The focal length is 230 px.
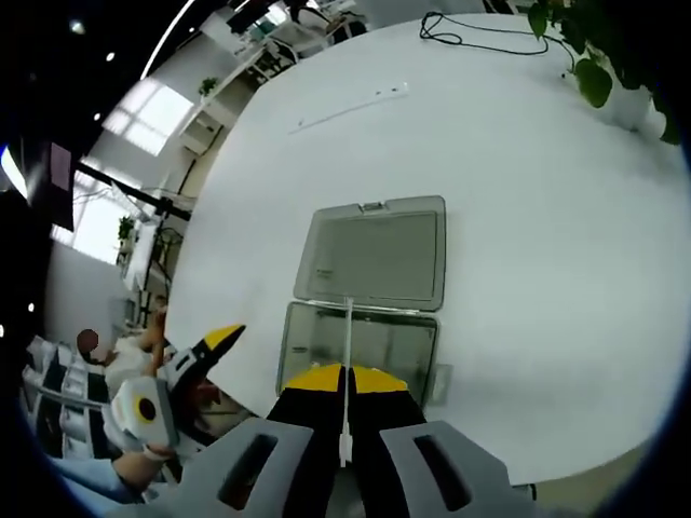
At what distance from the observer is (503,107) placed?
0.718 ft

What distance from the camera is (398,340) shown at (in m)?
0.221

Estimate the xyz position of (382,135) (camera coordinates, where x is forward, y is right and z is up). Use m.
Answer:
(0.314, 0.057, 0.202)

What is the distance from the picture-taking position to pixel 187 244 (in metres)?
0.603

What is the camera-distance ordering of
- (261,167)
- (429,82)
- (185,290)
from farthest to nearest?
(185,290) → (261,167) → (429,82)

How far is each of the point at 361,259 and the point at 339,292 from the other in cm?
4.2

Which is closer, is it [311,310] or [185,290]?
[311,310]

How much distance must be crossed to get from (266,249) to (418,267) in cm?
26.1

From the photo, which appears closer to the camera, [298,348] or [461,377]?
[461,377]

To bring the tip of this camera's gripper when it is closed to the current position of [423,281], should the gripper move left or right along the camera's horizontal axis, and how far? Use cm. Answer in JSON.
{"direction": "right", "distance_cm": 6.6}

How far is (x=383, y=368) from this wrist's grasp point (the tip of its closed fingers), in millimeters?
111

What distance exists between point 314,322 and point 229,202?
1.351 ft

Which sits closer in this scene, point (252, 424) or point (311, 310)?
point (252, 424)

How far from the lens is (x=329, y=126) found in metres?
0.390

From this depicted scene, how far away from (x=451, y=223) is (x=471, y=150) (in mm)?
111

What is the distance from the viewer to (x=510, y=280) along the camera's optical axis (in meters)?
0.181

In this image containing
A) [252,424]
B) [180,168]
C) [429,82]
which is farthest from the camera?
[180,168]

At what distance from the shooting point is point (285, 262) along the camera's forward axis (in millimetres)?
335

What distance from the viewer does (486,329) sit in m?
0.182

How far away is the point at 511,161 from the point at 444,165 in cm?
9.0

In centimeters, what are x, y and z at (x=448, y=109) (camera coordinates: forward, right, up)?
(26.7, 15.7, 23.9)

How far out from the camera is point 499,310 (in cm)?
18.0

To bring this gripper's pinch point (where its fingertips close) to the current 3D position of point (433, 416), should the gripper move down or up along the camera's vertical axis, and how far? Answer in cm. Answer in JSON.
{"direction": "down", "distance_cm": 8.9}

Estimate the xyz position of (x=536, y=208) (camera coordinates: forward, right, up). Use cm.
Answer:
(17.9, 20.5, 6.0)

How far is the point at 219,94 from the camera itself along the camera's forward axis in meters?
2.365

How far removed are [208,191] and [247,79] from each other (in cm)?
371.4

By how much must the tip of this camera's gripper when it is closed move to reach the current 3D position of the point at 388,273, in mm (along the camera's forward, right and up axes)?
(95, 37, 53)
